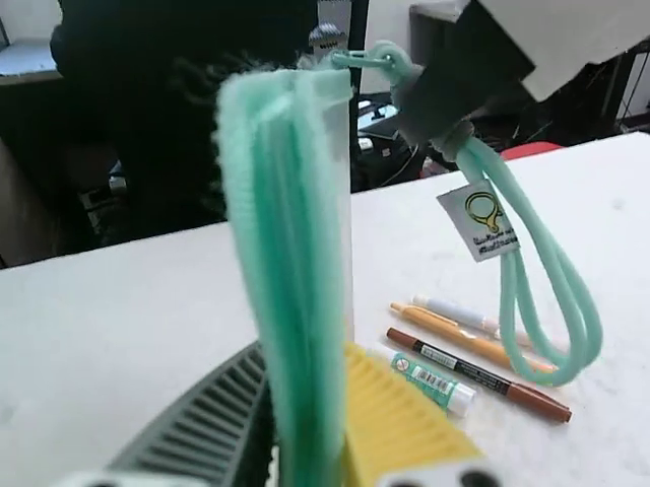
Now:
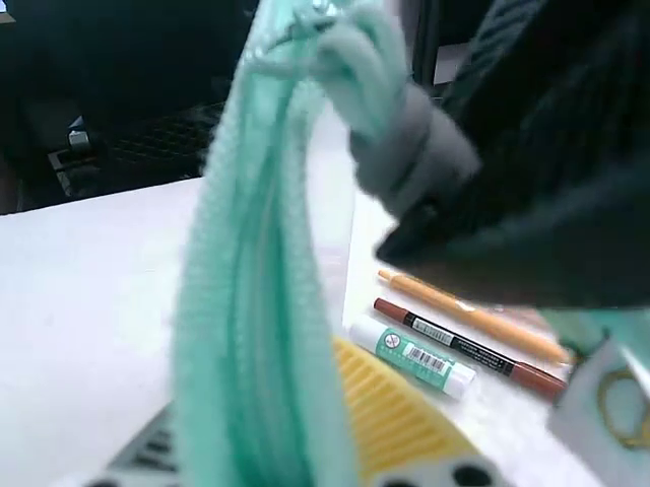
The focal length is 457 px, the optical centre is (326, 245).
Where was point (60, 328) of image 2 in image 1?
[115, 356]
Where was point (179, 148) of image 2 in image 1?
[206, 191]
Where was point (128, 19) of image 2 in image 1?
[163, 79]
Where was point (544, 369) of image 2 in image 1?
[537, 389]
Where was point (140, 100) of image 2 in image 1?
[172, 149]
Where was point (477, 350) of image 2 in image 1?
[478, 373]
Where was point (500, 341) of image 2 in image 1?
[498, 365]
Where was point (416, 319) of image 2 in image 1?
[424, 345]
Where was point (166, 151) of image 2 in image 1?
[194, 194]
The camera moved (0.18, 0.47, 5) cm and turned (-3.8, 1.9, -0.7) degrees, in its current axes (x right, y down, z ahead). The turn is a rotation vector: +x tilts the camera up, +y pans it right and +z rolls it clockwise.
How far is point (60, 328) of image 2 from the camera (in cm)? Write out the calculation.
Match in image 1: (115, 356)
Lens distortion: small
With the camera's turn undone = (115, 356) rotated by (3.8, -1.9, 0.7) degrees = (98, 323)
Parallax in x = 98 - 60 = 38 px
Pixels from centre = 98 - 326 = -228 px
Depth = (focal length * move right - pixels from centre * move ahead) / parallax = (457 * 0.18 - (-228) * 5) / 38 = (82.26 - (-1140)) / 38 = 1222.26 / 38 = 32.2 cm
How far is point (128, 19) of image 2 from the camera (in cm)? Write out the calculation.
Match in image 1: (163, 79)
Lens distortion: small
With the camera's turn undone = (163, 79) rotated by (3.8, -1.9, 0.7) degrees = (143, 39)
Parallax in y = 39 - 19 = 20 px
Pixels from centre = 39 - 245 = -206 px
Depth = (focal length * move down - pixels from centre * move ahead) / parallax = (457 * 0.47 - (-206) * 5) / 20 = (214.79 - (-1030)) / 20 = 1244.79 / 20 = 62.2 cm
